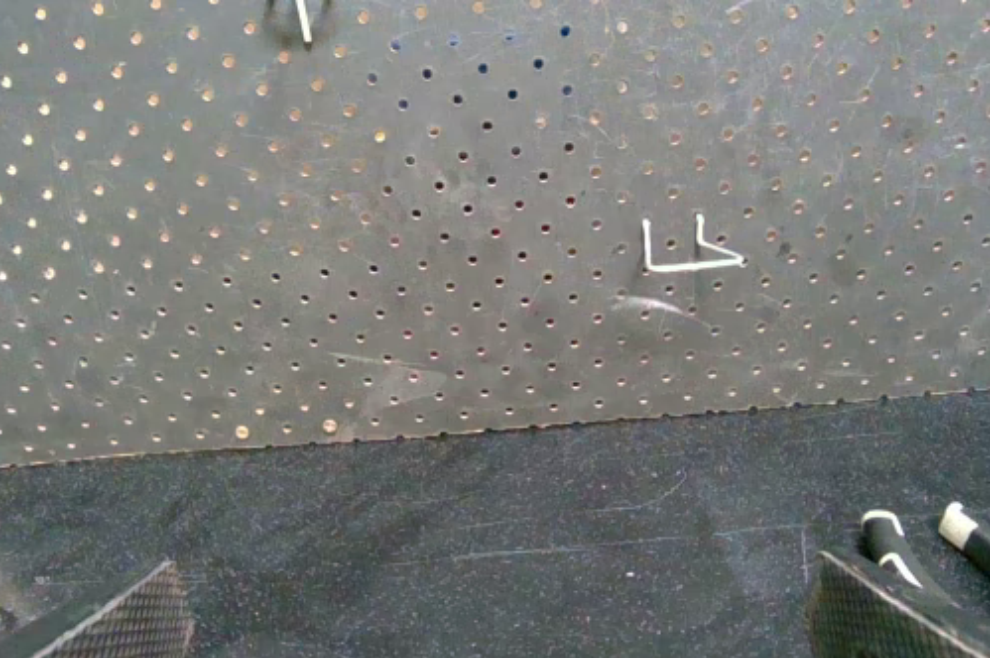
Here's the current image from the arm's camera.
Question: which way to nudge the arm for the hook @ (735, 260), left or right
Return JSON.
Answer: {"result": "right"}

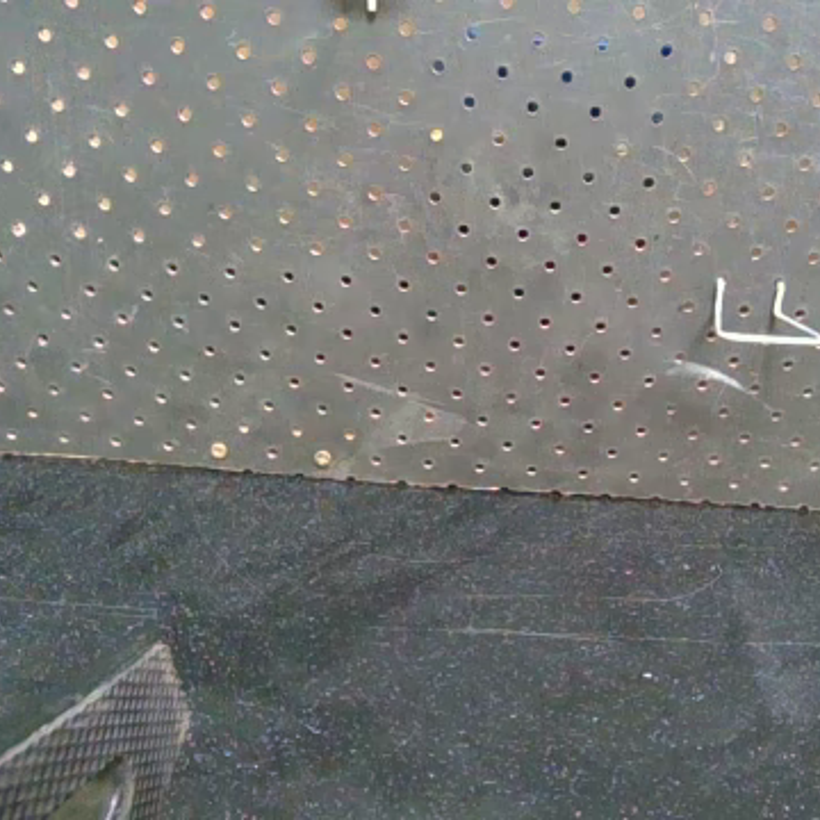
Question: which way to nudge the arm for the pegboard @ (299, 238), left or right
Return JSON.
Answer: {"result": "left"}

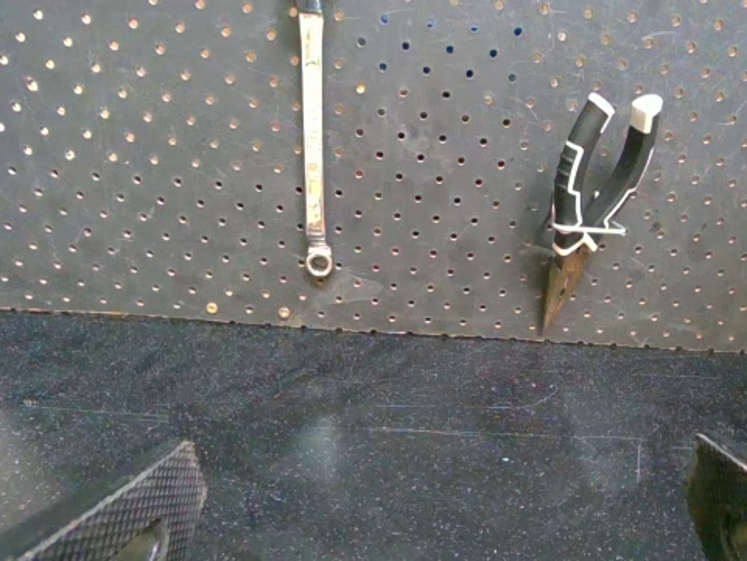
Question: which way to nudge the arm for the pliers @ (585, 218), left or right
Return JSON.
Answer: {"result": "right"}

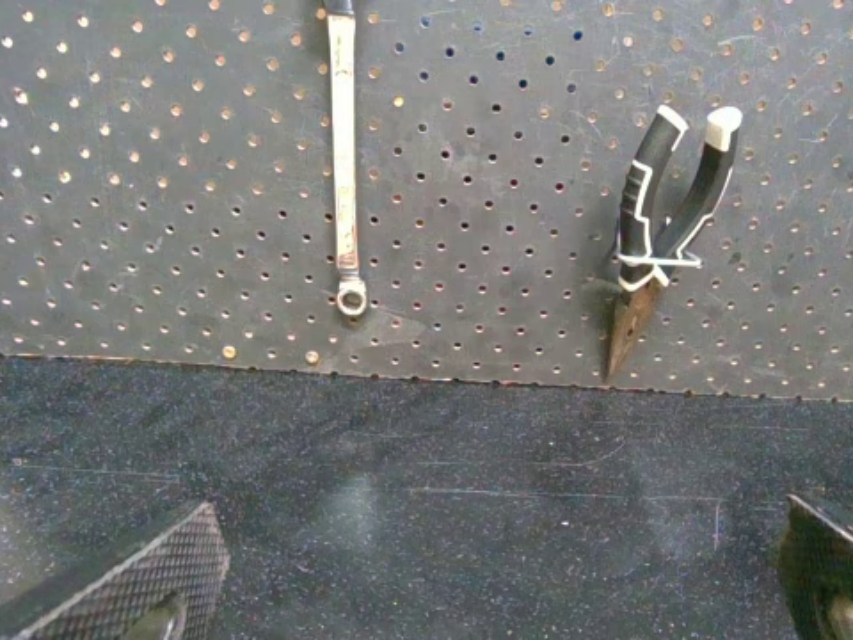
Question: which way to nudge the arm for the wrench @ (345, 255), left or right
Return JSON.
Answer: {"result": "left"}

